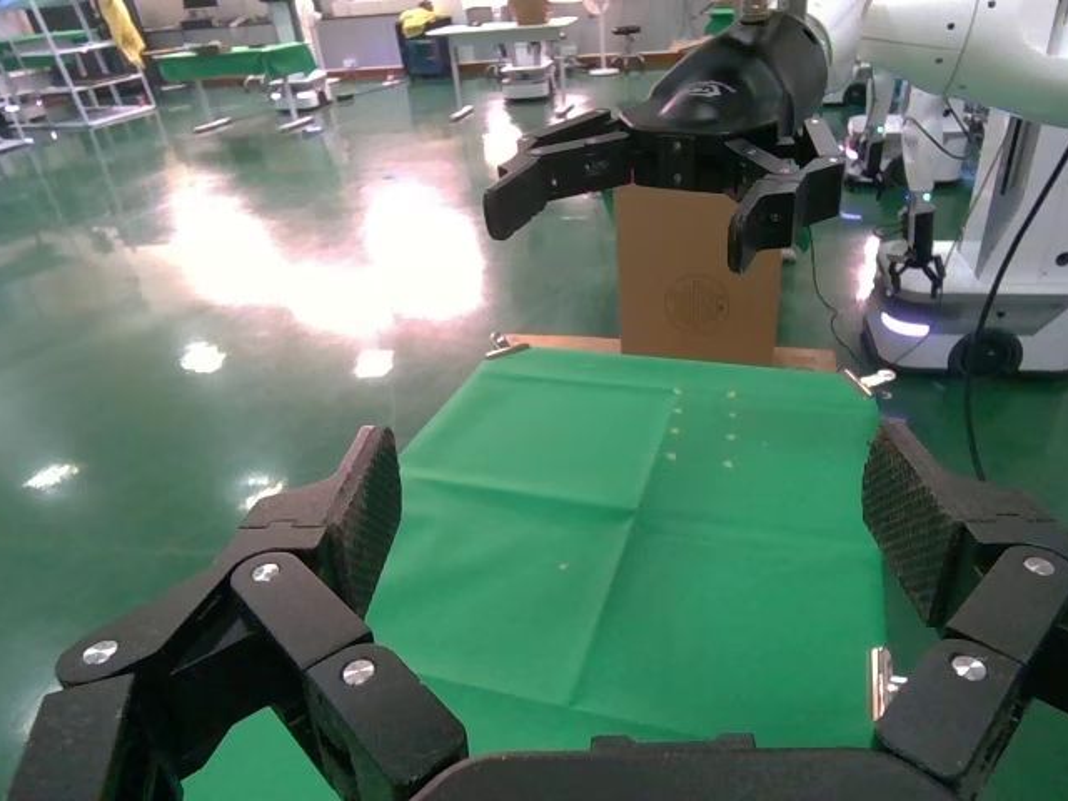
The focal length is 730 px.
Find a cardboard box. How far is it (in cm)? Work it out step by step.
Location: (698, 309)
Edge pixels: (618, 268), (780, 282)
Size in pixels = sqrt((780 - 618)^2 + (282 - 268)^2) = 163 px
Real size: about 46.4 cm
Depth = focal length * real size / size in pixels = 730 * 46.4 / 163 = 207.8 cm
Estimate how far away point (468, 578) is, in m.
0.78
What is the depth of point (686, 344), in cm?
222.5
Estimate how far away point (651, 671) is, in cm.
67.7
